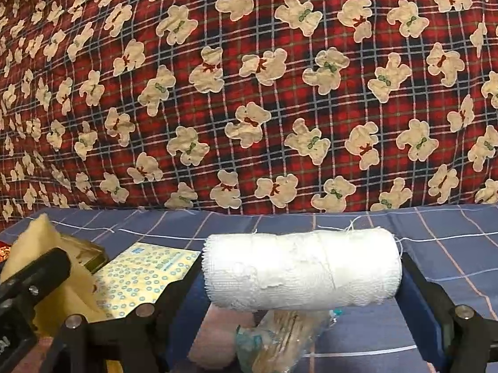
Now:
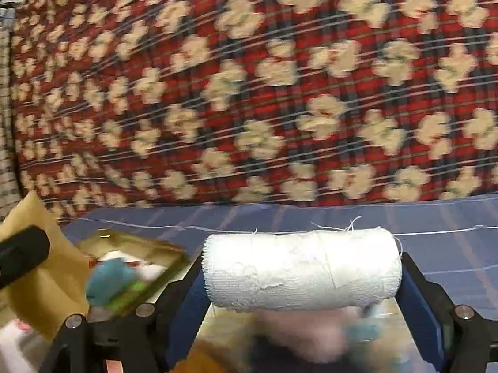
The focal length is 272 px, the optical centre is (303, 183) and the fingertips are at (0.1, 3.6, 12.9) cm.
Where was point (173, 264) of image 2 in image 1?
[90, 263]
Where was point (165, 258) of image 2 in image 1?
[90, 258]
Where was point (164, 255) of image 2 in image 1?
[88, 255]
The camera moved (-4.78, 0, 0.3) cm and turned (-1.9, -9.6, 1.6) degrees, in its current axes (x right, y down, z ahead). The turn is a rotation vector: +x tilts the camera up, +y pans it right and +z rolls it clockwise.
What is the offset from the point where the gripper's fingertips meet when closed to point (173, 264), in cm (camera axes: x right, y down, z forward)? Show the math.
In image 1: (90, 263)
Lens distortion: too large to triangulate
Depth by eye ≈ 23.9 cm
Right of the camera ≈ -12.8 cm
Down from the camera ≈ 8.0 cm
From the fingertips = (right, down, depth) - fingertips = (-12.8, 8.0, 23.9) - (0.1, 3.6, 12.9) = (-12.9, 4.4, 11.0) cm
If I closed now, would that point be between the fingertips? no
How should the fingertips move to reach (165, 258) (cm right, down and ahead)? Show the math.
In image 1: (90, 258)
Lens distortion: too large to triangulate
Depth by eye ≈ 29.3 cm
Right of the camera ≈ -16.9 cm
Down from the camera ≈ 9.2 cm
From the fingertips = (right, down, depth) - fingertips = (-16.9, 9.2, 29.3) - (0.1, 3.6, 12.9) = (-17.0, 5.6, 16.4) cm
If I closed now, would that point be between the fingertips? no
